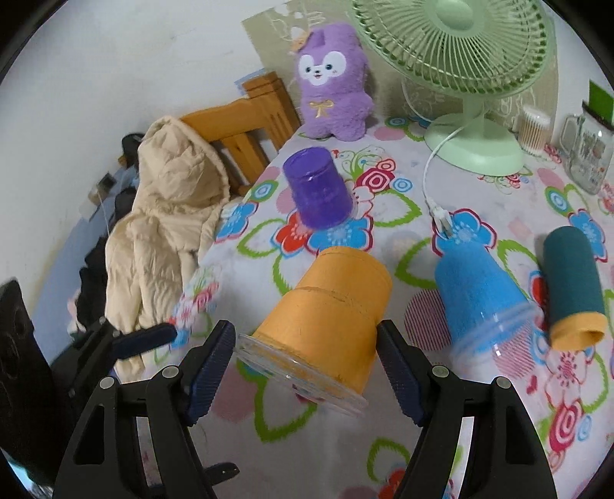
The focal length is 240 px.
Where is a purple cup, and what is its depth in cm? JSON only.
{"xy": [321, 194], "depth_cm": 23.3}
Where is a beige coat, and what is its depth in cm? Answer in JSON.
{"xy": [154, 247], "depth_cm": 42.5}
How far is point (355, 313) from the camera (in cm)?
10.6
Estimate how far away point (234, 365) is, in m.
0.215
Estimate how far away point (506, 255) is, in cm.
17.6
